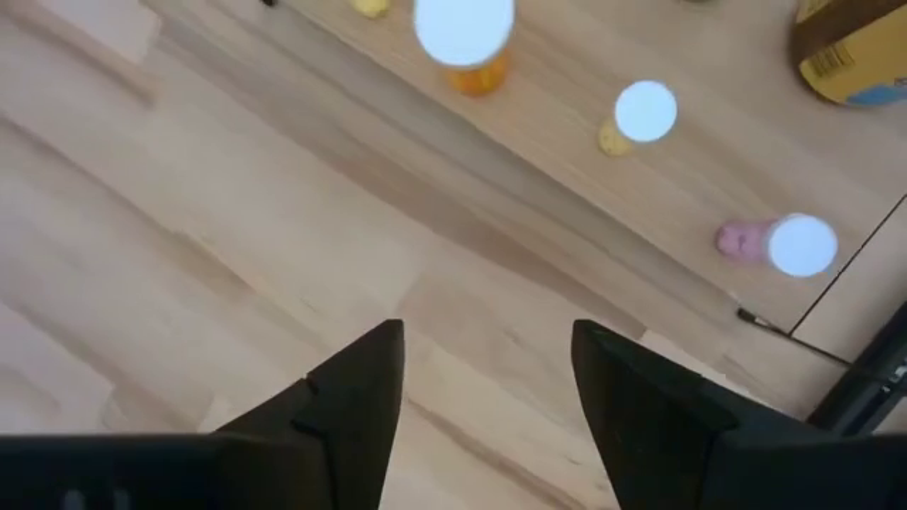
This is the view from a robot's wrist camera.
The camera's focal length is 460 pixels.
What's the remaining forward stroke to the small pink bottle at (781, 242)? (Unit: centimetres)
around 9.4 centimetres

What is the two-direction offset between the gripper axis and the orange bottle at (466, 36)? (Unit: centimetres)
left: 0.2 centimetres / up: 7.8 centimetres

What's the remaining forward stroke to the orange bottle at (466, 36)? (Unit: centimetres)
around 13.3 centimetres

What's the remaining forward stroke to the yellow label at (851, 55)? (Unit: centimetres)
around 13.0 centimetres

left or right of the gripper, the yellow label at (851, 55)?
right

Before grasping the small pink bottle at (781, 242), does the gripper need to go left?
no

